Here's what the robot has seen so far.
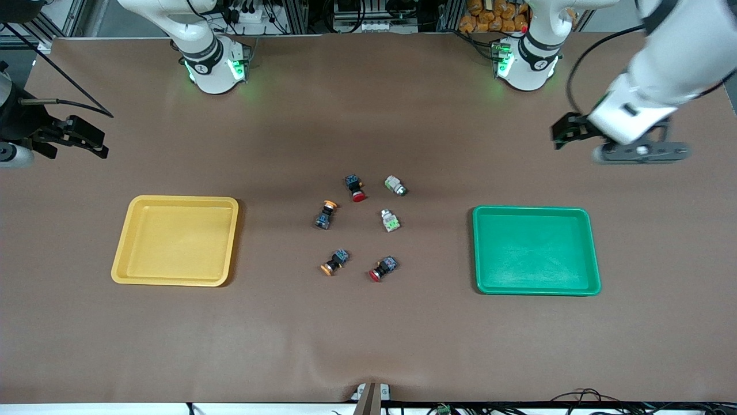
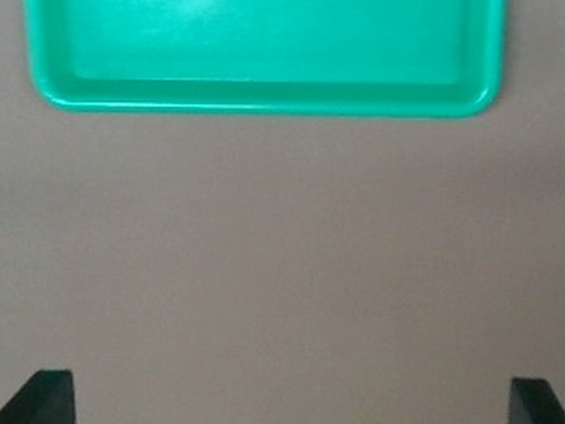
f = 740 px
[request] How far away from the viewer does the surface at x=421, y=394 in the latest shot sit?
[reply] Its depth is about 0.621 metres.
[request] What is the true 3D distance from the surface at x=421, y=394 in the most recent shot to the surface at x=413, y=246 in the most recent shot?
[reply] About 0.132 metres.
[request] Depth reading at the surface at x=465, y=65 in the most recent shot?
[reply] Its depth is about 0.521 metres.
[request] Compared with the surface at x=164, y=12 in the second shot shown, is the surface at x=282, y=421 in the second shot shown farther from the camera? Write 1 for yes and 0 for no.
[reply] 1
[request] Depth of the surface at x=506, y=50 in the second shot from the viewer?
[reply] The depth is 0.517 metres.
